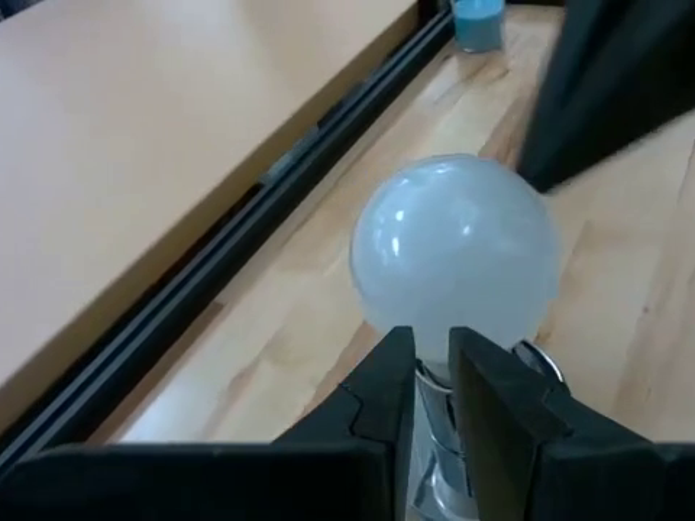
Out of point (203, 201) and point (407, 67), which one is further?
point (407, 67)

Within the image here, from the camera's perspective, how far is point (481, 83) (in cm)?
41.3

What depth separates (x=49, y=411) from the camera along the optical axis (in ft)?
0.881

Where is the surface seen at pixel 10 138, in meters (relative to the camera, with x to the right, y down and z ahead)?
(-0.368, -0.134, 0.547)

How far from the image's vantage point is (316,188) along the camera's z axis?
37.1 centimetres

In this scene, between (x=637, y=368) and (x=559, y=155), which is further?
(x=637, y=368)

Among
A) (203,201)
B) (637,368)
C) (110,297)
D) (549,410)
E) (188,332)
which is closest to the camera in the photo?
(549,410)

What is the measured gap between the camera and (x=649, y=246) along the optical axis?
261mm

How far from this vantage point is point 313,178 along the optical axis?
1.217 ft

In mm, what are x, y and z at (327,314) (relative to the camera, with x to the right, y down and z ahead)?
(-11, 33, 289)

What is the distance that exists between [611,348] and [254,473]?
0.799ft

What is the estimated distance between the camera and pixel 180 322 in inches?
11.98

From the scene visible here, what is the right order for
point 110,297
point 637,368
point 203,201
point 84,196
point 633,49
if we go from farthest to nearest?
point 84,196
point 203,201
point 110,297
point 637,368
point 633,49

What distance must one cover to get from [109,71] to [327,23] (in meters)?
0.280

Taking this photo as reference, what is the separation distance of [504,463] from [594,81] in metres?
0.097

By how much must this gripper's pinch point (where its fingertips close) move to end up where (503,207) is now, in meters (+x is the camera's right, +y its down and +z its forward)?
(0.021, -0.034, 0.011)

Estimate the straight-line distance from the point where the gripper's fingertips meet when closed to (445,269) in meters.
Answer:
0.020

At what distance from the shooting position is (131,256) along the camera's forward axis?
35.9cm

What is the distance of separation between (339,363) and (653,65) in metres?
0.205

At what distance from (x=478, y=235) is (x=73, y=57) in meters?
0.739

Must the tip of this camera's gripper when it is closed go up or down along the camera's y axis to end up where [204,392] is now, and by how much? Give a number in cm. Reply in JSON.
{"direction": "down", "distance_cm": 5.6}

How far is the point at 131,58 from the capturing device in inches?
24.44

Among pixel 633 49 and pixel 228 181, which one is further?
pixel 228 181

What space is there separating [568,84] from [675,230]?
0.204 meters

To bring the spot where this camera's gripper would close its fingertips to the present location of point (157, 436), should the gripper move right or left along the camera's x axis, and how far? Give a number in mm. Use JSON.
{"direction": "left", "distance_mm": 124}

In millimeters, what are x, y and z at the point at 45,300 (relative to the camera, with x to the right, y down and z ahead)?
(-213, 28, 350)

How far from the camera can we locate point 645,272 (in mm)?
252
